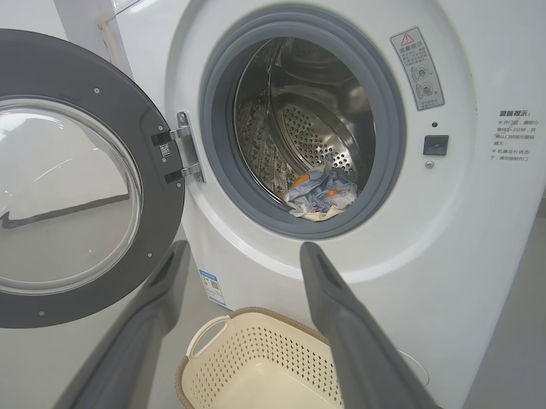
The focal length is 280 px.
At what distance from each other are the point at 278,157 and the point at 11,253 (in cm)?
57.7

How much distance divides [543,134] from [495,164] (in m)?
0.040

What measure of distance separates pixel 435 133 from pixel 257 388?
21.21 inches

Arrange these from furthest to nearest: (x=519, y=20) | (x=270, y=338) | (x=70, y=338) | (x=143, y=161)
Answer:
(x=70, y=338)
(x=270, y=338)
(x=143, y=161)
(x=519, y=20)

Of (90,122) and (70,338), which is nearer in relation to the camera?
(90,122)

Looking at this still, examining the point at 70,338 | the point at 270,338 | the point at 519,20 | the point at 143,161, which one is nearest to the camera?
the point at 519,20

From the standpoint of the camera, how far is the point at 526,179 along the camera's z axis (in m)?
0.278

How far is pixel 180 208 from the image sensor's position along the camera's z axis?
1.721 ft

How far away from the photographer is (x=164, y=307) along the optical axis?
76 mm

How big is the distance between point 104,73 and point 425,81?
0.416m

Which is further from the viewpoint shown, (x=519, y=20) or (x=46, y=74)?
(x=46, y=74)

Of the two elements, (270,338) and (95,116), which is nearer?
(95,116)

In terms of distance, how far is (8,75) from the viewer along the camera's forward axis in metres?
0.323

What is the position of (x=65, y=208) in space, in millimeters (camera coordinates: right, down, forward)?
(-315, 4, 384)

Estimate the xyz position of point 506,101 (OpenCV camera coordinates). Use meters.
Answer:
(0.197, -0.087, 0.262)

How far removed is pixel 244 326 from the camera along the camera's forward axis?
0.554 metres

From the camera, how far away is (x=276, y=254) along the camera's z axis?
1.735 feet

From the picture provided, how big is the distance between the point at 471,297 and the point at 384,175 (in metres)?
0.178

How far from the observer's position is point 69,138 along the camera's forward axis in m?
0.368

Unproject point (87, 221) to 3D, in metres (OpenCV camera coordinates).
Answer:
(-0.298, 0.026, 0.410)

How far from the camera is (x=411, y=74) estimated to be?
1.001ft

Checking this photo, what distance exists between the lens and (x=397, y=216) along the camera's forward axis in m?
0.377
